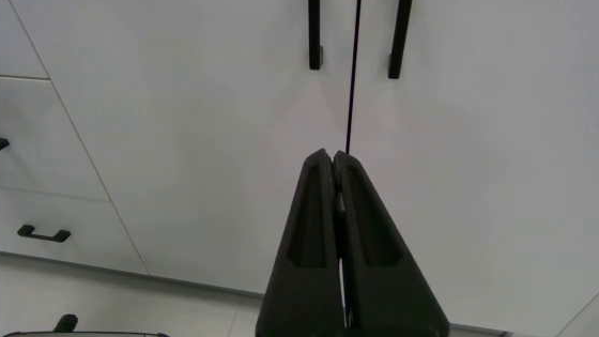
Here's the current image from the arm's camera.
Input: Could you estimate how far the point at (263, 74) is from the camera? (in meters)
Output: Roughly 0.391 meters.
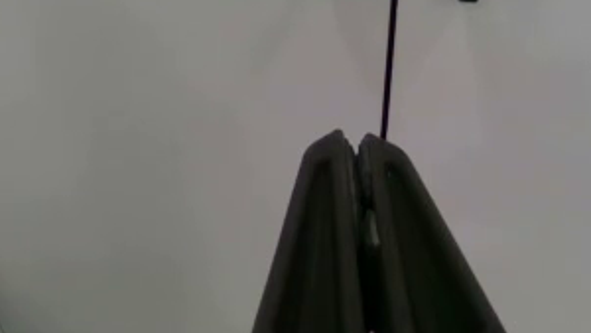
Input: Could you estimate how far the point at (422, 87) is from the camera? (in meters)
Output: Roughly 0.405 meters.
